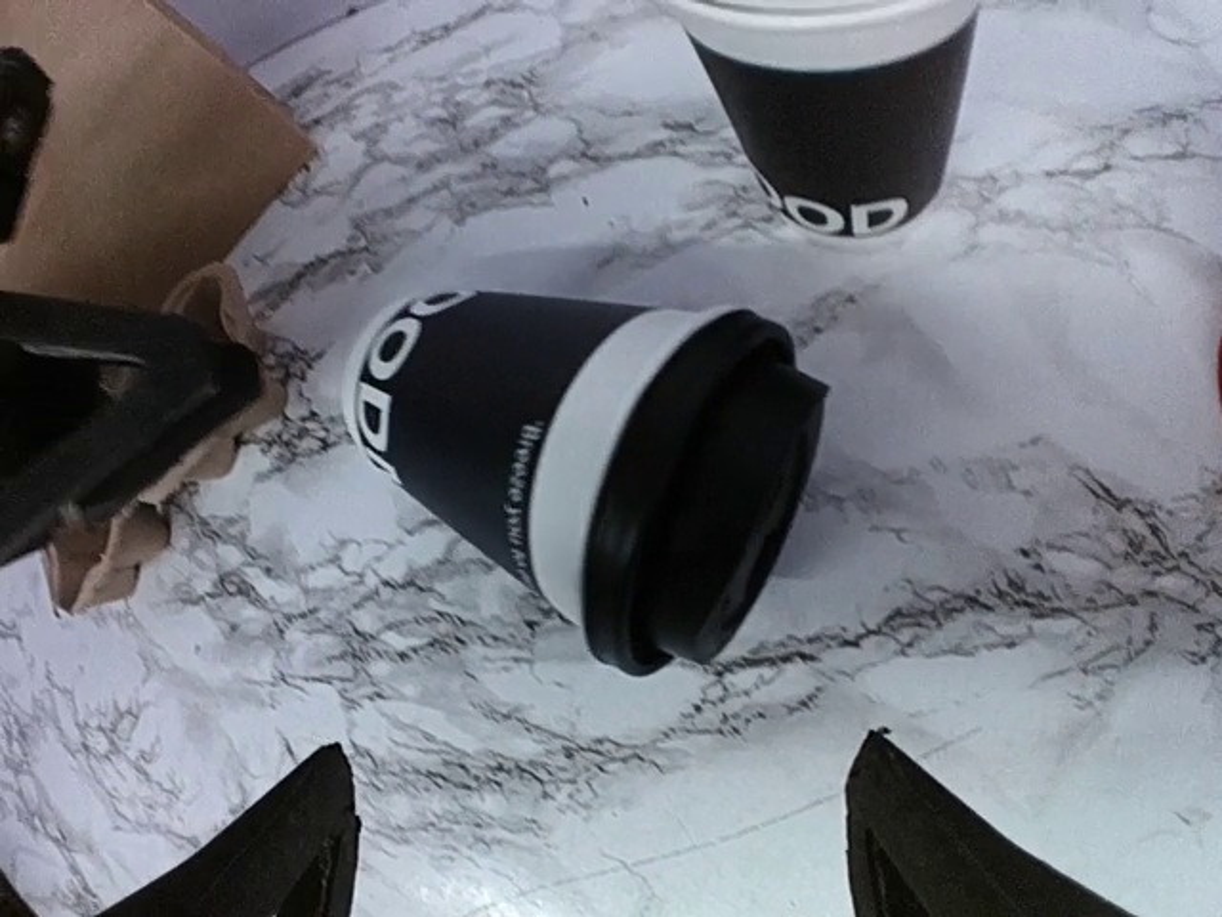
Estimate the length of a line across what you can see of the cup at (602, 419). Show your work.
Actual size ≈ 7.0 cm
Edge pixels: (486, 554), (694, 314)
Apparent size = √((694 - 486)² + (554 - 314)²) = 318 px
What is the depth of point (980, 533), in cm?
16.8
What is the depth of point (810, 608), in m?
0.181
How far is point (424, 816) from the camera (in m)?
0.207
